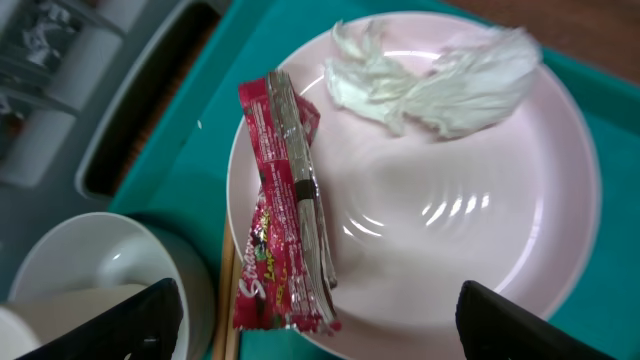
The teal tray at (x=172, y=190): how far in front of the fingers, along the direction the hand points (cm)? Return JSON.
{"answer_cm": 13.2}
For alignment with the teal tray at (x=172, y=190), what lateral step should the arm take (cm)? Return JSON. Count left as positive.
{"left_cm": 10.3}
